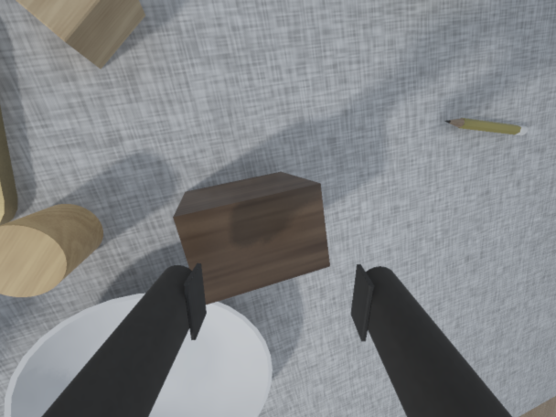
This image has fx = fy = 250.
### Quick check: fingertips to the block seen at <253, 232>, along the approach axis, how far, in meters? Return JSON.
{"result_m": 0.032}

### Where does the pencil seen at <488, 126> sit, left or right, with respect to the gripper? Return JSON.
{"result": "right"}

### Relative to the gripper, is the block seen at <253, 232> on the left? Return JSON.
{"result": true}

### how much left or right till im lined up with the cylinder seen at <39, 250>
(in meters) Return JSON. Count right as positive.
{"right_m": -0.113}

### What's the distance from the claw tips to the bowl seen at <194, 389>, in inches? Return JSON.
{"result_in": 7.3}

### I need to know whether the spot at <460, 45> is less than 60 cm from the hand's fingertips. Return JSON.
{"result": true}

